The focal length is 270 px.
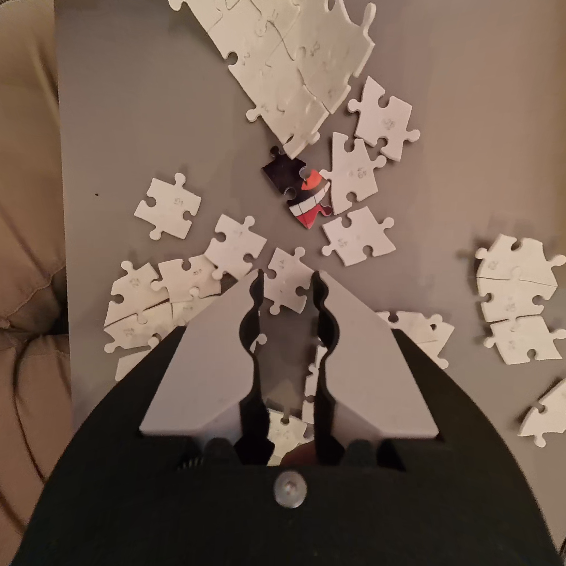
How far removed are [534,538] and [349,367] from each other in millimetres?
46

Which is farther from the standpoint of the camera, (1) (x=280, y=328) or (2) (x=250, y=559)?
(1) (x=280, y=328)

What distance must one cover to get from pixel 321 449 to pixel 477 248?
14.3 cm

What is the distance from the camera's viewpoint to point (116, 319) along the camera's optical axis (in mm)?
159

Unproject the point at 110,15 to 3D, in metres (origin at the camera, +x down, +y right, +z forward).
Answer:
(-0.138, -0.090, 0.155)

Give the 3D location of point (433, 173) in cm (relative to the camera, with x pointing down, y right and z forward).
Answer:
(-5.7, 8.0, 14.7)

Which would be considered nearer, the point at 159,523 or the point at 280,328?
the point at 159,523

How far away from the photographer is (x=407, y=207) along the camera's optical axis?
0.491 feet

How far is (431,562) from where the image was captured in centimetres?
3.8

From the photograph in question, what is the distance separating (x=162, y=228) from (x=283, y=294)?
7.7 centimetres

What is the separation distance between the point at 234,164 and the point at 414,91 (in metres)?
0.100

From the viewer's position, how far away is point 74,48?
158 millimetres

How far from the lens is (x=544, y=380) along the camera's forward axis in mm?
149

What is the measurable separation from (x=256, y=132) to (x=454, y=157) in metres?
0.105

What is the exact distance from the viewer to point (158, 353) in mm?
83

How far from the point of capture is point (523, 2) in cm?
13.9

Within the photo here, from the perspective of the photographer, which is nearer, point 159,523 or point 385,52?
point 159,523

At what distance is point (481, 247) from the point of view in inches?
5.45

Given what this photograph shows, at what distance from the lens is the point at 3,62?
0.225m

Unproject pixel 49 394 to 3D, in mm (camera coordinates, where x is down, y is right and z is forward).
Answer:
(99, -204, 240)

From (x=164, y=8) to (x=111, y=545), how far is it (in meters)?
0.216
